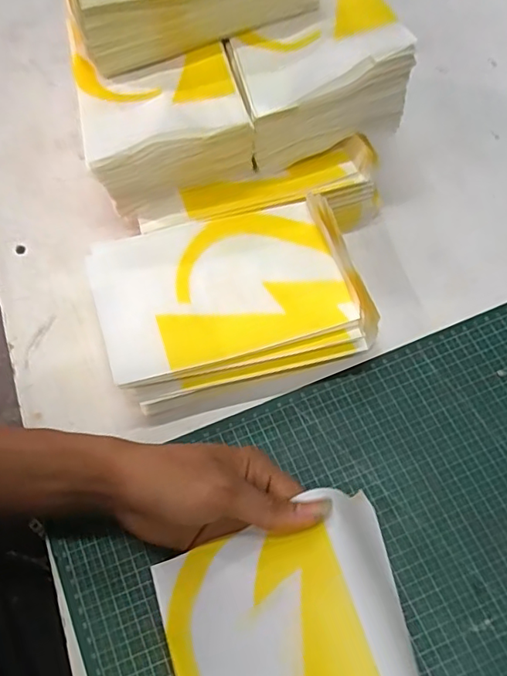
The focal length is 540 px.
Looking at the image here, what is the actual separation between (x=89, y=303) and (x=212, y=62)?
208 millimetres

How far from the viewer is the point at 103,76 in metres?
0.459

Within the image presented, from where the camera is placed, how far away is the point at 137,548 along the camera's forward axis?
1.155ft

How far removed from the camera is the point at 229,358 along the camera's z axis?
0.374m

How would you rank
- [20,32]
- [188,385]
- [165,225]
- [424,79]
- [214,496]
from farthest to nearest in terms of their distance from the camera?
[20,32]
[424,79]
[165,225]
[188,385]
[214,496]

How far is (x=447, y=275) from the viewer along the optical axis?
0.473 m

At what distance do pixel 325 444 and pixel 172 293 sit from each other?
15.7 cm

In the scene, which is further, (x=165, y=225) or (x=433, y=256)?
(x=433, y=256)

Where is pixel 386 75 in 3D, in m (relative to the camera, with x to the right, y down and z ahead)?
(0.091, -0.176, 0.415)

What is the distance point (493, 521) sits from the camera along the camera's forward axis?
358 mm

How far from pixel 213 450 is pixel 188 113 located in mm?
243

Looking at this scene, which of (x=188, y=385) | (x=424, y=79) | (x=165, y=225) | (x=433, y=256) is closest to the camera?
(x=188, y=385)

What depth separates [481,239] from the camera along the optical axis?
1.598ft

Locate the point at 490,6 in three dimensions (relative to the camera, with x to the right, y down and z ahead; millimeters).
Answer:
(243, -330, 630)

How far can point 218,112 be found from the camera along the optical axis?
0.412 metres

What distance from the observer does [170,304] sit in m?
0.397

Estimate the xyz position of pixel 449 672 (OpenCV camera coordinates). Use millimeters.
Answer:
(122, 211, 310)

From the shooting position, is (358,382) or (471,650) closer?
(471,650)

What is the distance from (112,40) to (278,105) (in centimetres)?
13.5

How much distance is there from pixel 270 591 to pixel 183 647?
0.061 meters

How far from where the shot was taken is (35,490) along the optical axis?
31.7 cm

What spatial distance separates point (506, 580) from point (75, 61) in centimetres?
49.7

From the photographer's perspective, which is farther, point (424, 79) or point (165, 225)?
point (424, 79)
